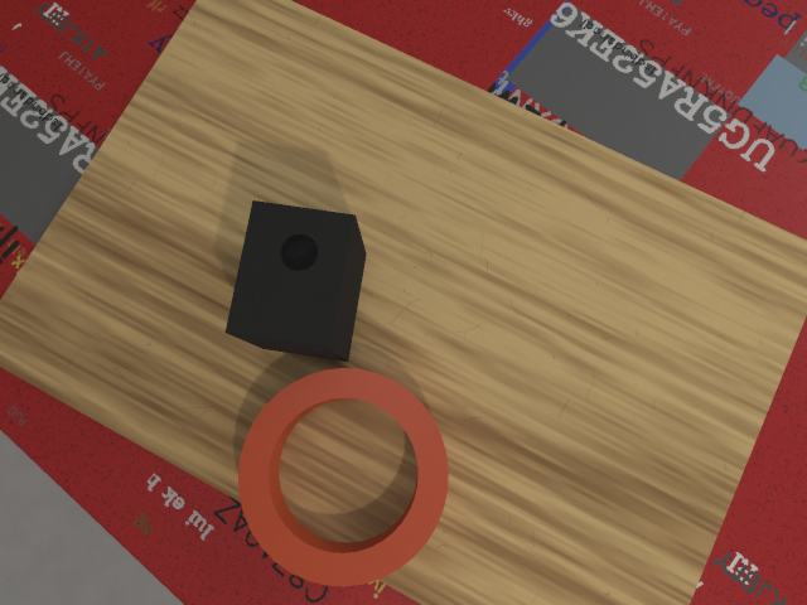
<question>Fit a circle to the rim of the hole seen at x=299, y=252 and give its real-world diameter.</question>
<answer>1.8 cm</answer>
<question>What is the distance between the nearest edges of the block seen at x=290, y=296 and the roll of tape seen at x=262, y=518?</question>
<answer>0.5 cm</answer>
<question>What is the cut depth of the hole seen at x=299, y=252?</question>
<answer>1.0 cm</answer>
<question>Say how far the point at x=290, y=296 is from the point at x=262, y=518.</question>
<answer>11.6 cm</answer>
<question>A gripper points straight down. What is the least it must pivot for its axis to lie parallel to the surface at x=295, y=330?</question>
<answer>90°</answer>
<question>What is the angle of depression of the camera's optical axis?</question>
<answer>79°</answer>
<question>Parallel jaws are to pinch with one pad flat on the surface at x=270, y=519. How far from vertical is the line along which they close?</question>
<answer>1°</answer>
